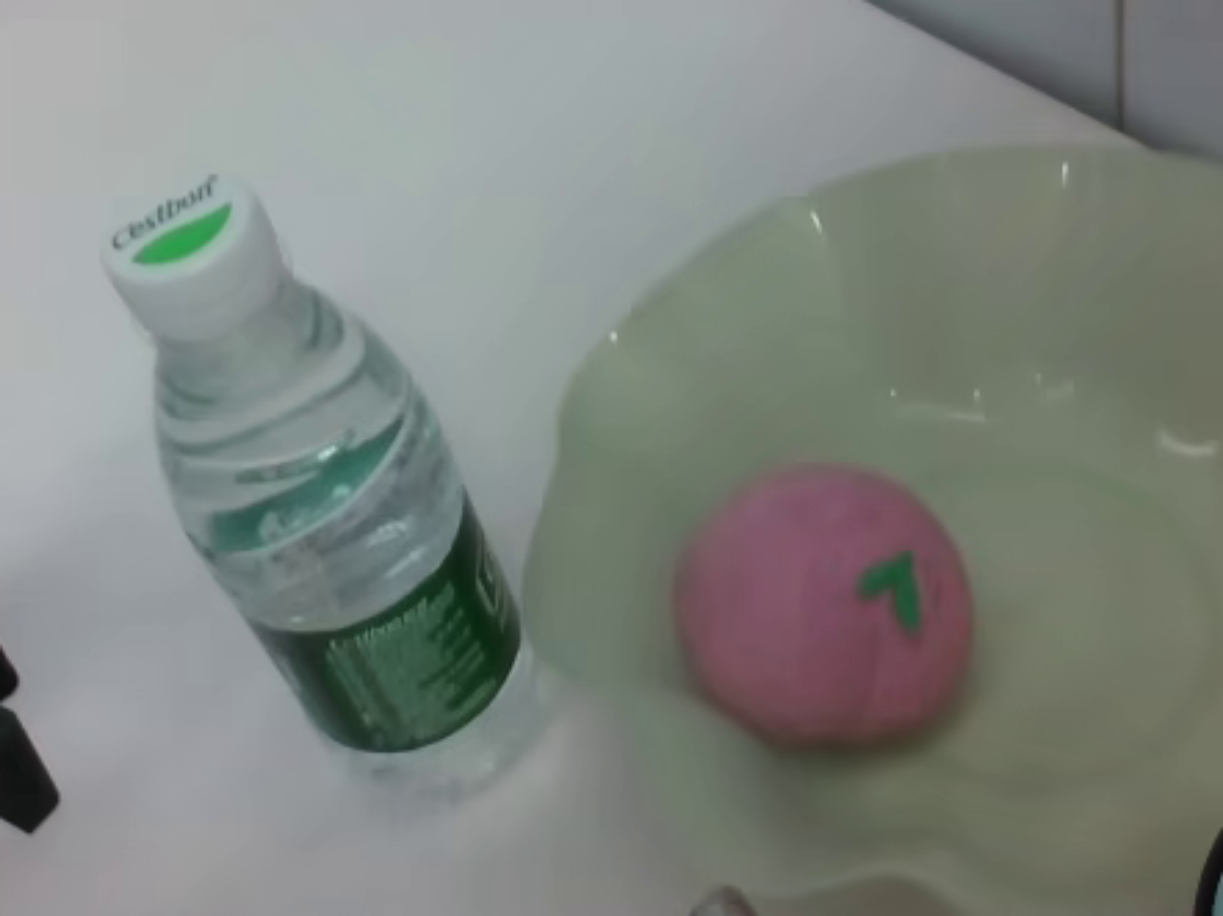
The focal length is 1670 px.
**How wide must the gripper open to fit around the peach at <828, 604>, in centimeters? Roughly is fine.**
roughly 7 centimeters

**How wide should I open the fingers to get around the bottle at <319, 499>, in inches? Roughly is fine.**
roughly 2 inches

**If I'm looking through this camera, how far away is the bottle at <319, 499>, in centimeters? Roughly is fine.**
roughly 34 centimeters

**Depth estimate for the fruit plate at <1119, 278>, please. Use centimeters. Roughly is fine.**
roughly 43 centimeters

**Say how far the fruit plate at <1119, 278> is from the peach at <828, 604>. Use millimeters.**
roughly 129 millimeters

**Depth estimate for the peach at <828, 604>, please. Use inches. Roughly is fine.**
roughly 14 inches

